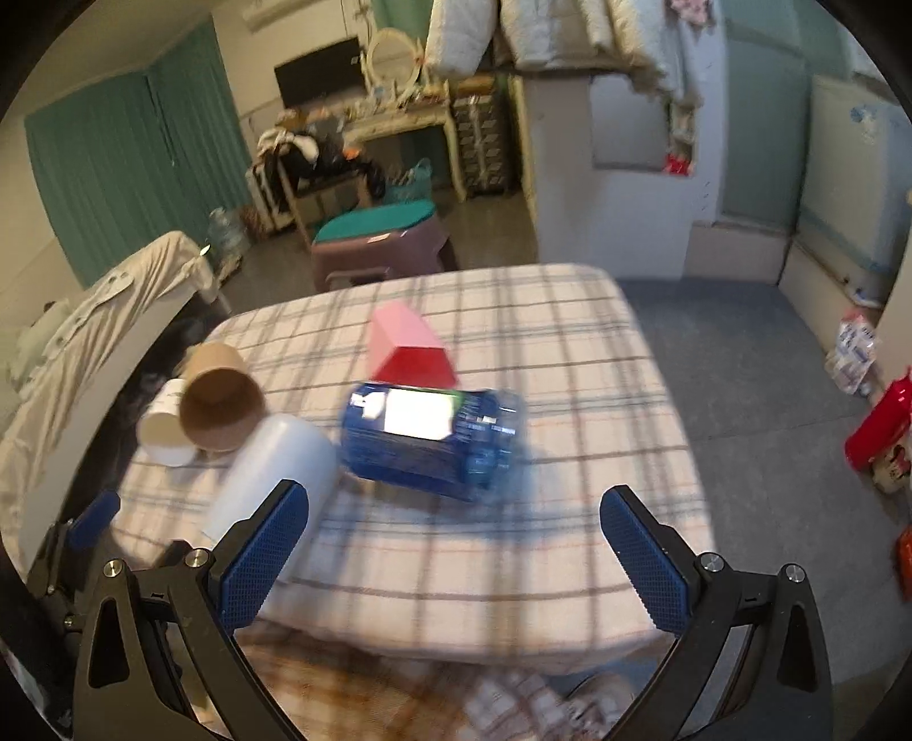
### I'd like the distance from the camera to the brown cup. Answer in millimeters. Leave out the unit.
323

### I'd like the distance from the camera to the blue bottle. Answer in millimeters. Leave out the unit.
184

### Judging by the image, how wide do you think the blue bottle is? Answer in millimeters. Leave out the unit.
60

